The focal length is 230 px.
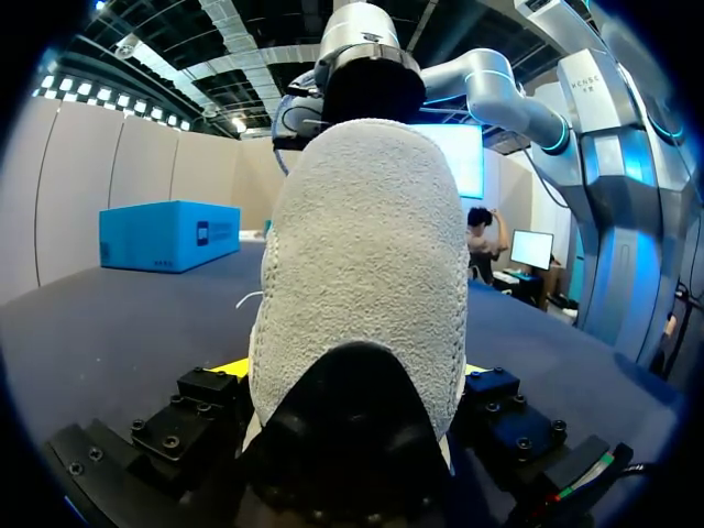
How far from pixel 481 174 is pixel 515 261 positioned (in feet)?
4.110

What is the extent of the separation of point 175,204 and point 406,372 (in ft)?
1.506

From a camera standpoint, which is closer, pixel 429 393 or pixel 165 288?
pixel 429 393

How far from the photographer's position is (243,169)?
7.676 feet

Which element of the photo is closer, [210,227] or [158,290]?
[158,290]

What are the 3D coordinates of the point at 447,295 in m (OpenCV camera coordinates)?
(0.032, 0.009, 0.071)

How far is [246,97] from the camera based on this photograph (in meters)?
3.805

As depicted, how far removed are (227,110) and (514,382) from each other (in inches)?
251.18

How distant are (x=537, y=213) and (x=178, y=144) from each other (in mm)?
4334

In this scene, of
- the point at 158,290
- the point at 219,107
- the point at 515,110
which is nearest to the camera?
the point at 158,290

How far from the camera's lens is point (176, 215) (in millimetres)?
338

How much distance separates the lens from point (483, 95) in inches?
12.35

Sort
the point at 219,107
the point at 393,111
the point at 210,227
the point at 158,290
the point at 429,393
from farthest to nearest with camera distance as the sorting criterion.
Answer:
1. the point at 219,107
2. the point at 210,227
3. the point at 158,290
4. the point at 393,111
5. the point at 429,393

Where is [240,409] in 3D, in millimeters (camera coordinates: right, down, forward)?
(-46, 59, 76)

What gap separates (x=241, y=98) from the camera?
12.499 feet

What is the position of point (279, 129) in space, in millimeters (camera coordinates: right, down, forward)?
(-57, -113, 158)

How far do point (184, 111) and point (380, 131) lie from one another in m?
6.560

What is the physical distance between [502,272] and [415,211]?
260.4cm

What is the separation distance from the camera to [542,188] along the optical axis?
2.076 meters

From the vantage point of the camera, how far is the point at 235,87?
3.420 m

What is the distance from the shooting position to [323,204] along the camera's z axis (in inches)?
2.95

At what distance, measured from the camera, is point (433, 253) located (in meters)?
0.073

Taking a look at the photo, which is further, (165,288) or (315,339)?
(165,288)
